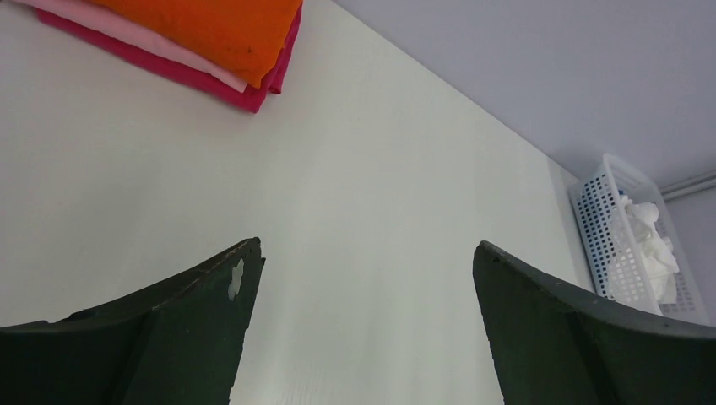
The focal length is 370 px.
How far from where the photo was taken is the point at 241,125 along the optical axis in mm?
408

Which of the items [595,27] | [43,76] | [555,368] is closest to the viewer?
[555,368]

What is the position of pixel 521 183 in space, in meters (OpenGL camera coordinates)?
(0.307, 0.037, -0.711)

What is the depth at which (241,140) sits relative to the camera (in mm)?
401

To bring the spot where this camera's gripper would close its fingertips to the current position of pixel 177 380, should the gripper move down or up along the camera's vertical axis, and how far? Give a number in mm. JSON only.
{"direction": "down", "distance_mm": 23}

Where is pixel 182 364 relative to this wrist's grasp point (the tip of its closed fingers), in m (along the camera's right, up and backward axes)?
(-0.044, -0.020, 0.062)

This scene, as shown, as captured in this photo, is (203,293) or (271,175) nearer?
(203,293)

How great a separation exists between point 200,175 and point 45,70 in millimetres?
155

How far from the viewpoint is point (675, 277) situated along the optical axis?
788 mm

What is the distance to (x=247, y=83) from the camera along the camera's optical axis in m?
0.38

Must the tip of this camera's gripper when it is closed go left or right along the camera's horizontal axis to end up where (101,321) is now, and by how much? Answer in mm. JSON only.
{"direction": "left", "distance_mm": 49}

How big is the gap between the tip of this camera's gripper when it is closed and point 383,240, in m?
0.31

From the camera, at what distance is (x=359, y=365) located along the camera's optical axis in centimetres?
38.0

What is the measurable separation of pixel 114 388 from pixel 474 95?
0.74 m

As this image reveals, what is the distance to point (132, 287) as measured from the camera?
295 millimetres

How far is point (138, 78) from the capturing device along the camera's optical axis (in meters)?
0.36

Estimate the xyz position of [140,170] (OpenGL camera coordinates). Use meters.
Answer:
(-0.205, 0.030, -0.331)

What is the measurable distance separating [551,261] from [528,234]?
0.229ft

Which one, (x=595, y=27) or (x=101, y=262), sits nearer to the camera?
(x=101, y=262)

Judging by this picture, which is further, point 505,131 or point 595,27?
point 505,131

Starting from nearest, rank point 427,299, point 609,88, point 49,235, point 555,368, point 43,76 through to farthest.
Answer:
1. point 555,368
2. point 49,235
3. point 43,76
4. point 427,299
5. point 609,88

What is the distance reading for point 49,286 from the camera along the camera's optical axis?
267mm

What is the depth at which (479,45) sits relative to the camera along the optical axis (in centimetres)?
62.1

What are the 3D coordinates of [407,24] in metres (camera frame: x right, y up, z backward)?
(0.072, 0.298, -0.607)

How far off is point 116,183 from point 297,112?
218mm

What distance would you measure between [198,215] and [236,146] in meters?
0.09

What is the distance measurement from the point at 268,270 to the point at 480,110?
0.55 meters
